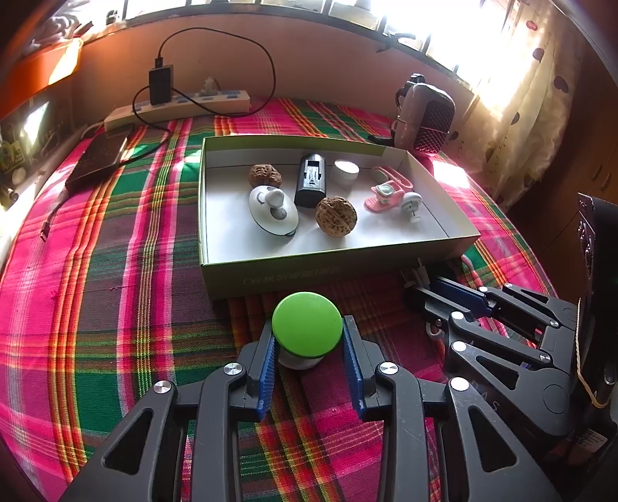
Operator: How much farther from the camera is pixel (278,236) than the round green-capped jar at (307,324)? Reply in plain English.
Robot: In this image, pixel (278,236) is behind the round green-capped jar at (307,324) by roughly 6.9 centimetres.
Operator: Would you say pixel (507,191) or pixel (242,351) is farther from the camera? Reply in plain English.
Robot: Looking at pixel (507,191) and pixel (242,351), the one further back is pixel (507,191).
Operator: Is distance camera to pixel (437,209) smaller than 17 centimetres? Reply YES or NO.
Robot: NO
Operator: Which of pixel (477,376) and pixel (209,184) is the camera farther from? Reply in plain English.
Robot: Comparing pixel (477,376) with pixel (209,184), the object at greater depth is pixel (209,184).
